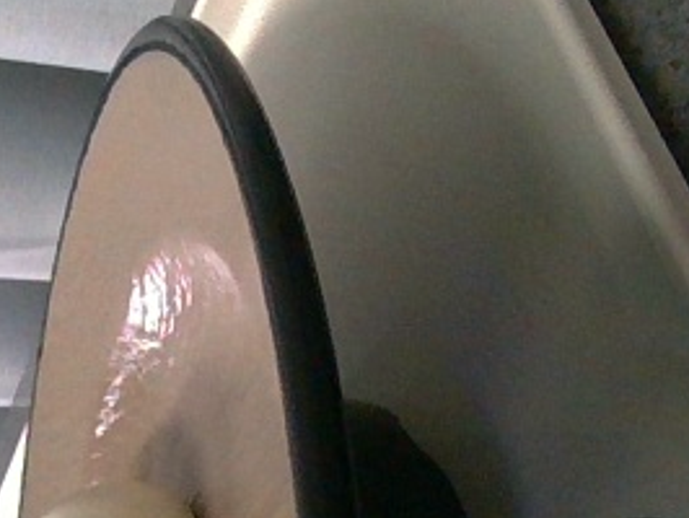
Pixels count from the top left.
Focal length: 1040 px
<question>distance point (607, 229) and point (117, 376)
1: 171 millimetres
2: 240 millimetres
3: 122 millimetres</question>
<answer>3</answer>
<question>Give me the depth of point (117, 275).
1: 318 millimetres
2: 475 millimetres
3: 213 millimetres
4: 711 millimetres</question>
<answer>3</answer>
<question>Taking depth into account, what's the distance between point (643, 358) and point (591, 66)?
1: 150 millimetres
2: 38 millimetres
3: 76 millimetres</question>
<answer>2</answer>
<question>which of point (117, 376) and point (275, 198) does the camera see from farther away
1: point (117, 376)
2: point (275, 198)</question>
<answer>1</answer>
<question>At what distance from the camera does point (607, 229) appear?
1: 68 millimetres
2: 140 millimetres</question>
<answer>2</answer>
